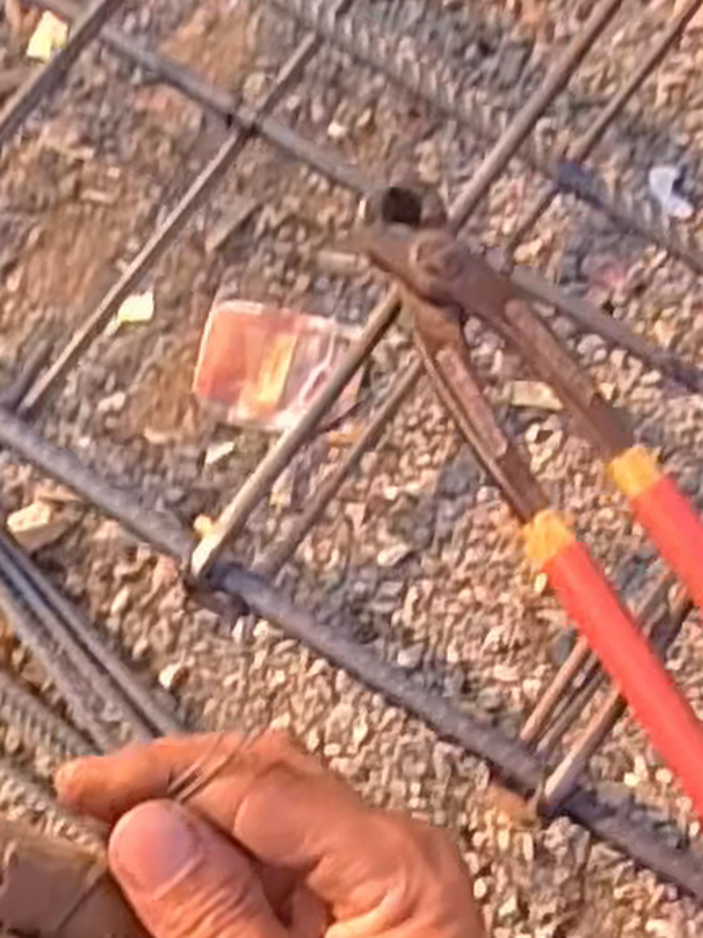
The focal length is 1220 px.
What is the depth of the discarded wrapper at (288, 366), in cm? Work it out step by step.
Endpoints: (193, 373), (363, 373)
Physical size ≈ 9.7 cm
Size in the image = 363 − 193 = 170 px
Depth = focal length × physical size ÷ size in the image = 1220 × 9.7 ÷ 170 = 69.6 cm
